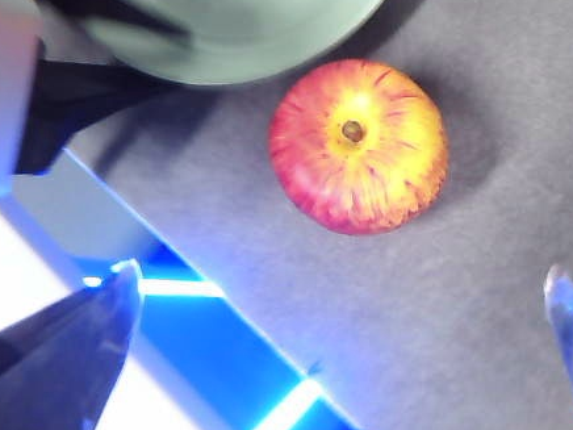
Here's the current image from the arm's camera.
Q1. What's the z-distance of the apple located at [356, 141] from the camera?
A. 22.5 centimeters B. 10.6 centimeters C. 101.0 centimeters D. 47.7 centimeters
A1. A

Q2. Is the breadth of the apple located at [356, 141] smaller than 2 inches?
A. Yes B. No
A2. B

